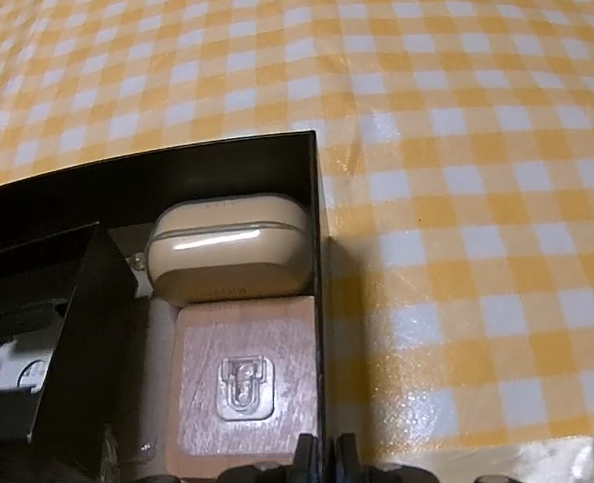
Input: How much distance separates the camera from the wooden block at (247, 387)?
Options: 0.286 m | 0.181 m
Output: 0.181 m
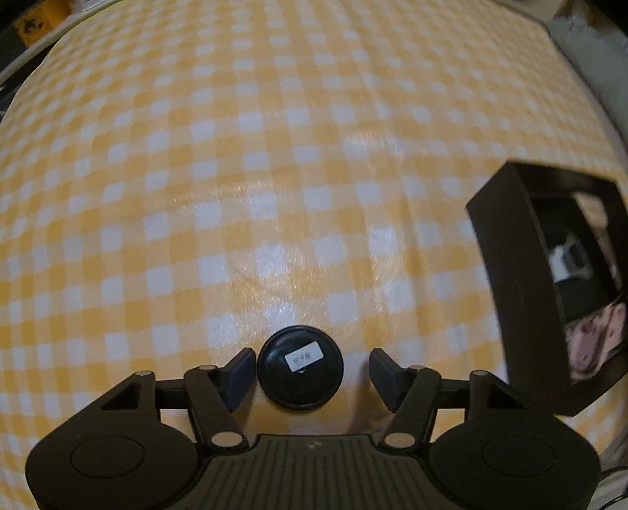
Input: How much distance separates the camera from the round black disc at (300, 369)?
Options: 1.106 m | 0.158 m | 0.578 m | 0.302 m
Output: 0.158 m
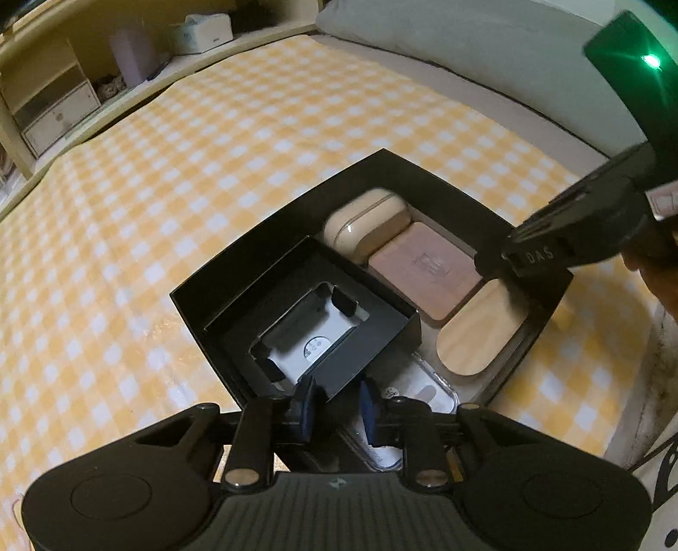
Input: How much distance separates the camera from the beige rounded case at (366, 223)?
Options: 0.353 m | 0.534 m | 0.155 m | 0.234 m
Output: 0.234 m
